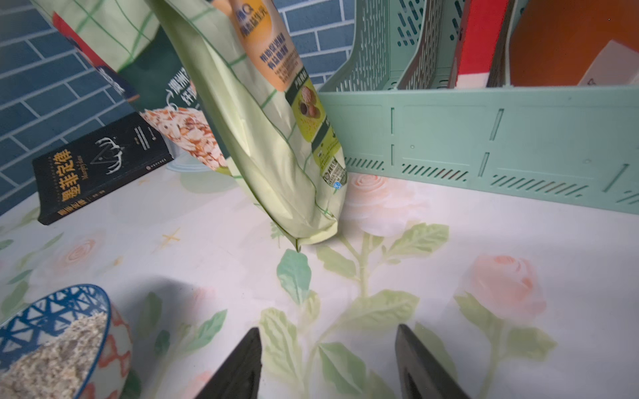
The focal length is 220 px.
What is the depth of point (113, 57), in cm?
13.6
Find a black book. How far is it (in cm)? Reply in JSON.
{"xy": [85, 169], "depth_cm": 40.6}
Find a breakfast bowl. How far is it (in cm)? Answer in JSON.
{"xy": [65, 339], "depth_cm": 15.7}
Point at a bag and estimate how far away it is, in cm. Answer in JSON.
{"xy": [203, 64], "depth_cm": 11.5}
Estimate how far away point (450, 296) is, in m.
0.165
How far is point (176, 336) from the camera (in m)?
0.190
